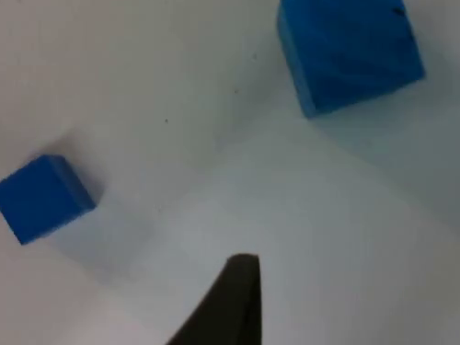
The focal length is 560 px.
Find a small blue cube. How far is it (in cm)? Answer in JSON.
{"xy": [42, 198], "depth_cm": 24.1}
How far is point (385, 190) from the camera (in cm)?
28.0
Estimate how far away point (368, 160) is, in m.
0.280
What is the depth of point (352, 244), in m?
0.277
